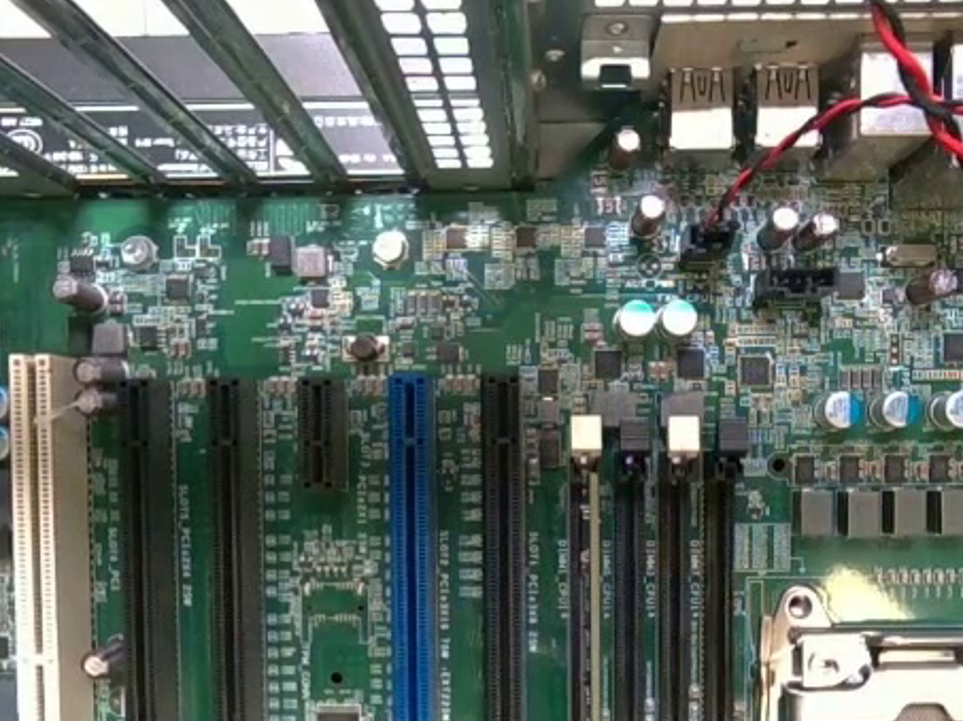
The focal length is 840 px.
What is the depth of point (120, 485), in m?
0.192
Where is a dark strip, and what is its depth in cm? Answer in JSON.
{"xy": [145, 400], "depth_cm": 19.0}
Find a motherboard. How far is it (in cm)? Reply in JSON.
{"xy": [368, 515], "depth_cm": 19.5}
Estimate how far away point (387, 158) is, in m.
0.183
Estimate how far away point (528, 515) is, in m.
0.193
